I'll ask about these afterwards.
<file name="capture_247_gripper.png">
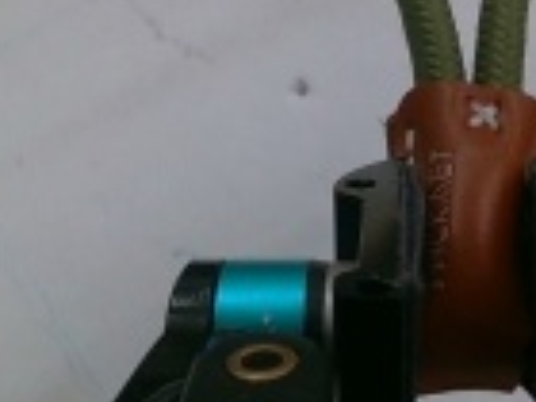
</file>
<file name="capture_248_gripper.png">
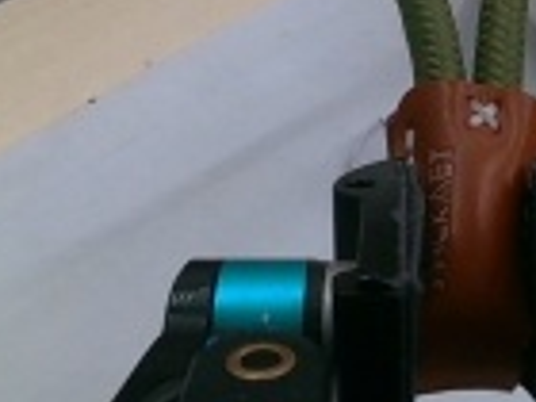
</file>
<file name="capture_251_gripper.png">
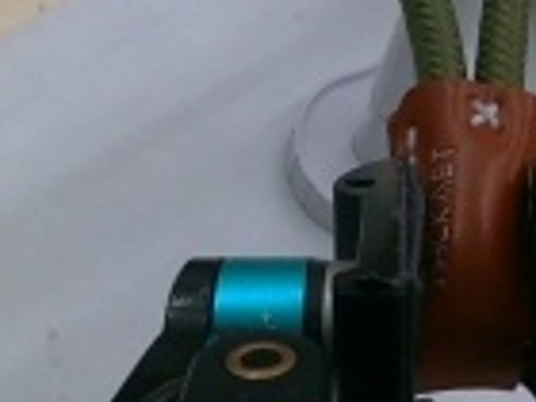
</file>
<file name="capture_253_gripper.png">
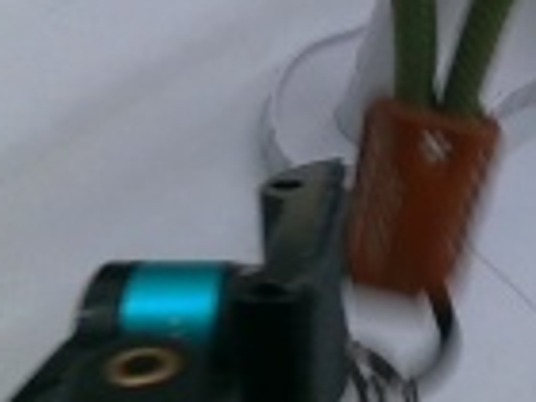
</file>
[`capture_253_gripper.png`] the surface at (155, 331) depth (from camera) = 7.9 cm
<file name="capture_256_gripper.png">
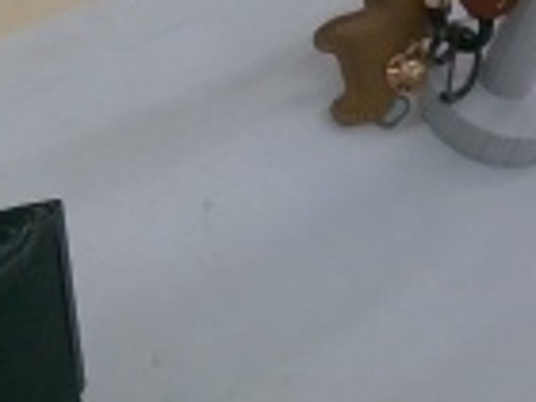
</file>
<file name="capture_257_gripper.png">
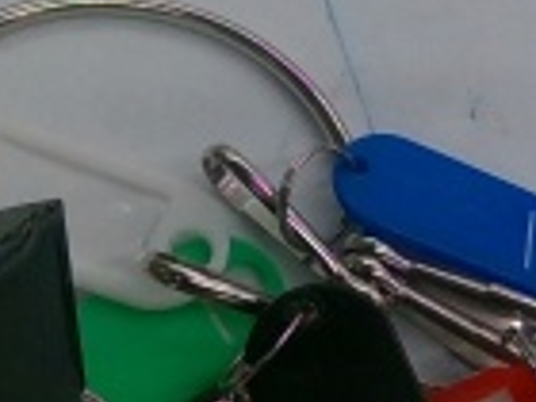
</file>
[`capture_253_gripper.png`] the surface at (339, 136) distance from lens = 22.5 cm
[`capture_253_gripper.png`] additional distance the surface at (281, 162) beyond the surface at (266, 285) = 14.8 cm
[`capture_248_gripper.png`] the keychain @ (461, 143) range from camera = 10.2 cm
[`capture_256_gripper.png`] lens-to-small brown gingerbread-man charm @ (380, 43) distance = 27.0 cm
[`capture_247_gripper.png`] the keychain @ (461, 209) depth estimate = 9.9 cm
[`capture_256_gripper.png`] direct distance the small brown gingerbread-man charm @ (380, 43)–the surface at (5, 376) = 21.1 cm
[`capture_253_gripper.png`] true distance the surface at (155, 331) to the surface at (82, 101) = 16.9 cm
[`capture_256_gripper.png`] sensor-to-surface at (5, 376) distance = 7.9 cm
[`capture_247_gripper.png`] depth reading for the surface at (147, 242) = 22.3 cm
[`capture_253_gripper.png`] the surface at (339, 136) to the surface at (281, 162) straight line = 1.7 cm
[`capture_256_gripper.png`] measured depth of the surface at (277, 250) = 25.5 cm
